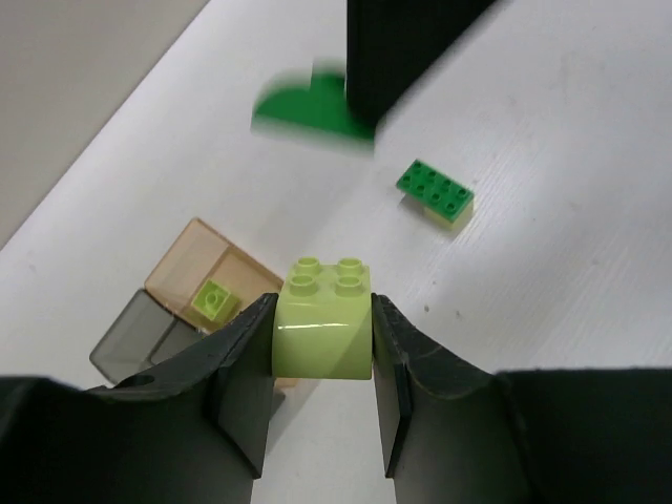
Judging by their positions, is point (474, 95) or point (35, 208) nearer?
point (474, 95)

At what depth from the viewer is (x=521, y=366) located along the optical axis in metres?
0.329

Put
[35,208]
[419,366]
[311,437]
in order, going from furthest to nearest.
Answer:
1. [35,208]
2. [311,437]
3. [419,366]

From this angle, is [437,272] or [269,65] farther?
[269,65]

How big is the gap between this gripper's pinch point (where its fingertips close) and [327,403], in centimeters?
24.0

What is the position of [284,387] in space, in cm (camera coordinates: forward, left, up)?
(37.6, 5.0, -11.9)

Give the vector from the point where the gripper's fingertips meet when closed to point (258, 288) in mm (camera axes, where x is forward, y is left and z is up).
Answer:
(264, 75, -14)

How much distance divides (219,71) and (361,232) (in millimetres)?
299

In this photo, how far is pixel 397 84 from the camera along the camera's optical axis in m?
0.131

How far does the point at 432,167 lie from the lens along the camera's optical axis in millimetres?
402

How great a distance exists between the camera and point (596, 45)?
0.395 meters

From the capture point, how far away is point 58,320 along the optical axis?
47.1 cm

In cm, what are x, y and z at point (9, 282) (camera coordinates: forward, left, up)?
(50.9, 41.2, -3.1)

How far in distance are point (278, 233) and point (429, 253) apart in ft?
0.510

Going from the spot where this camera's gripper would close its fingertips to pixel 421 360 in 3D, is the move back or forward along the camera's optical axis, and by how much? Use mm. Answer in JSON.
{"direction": "back", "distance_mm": 65}

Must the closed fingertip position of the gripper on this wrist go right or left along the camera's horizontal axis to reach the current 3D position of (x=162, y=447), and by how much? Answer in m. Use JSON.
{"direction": "left", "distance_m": 0.019}

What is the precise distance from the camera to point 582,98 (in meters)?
0.383

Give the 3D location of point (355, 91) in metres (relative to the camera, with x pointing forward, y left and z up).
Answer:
(0.131, -0.005, 0.053)

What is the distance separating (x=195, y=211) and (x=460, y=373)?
436 mm

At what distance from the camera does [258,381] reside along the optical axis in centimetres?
11.3

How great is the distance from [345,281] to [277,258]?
0.921 ft

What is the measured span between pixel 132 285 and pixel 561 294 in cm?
43.1

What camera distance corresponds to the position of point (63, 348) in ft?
1.501

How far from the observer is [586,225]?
348 millimetres

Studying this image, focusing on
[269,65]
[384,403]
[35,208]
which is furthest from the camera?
[35,208]

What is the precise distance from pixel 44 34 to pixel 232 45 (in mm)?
205
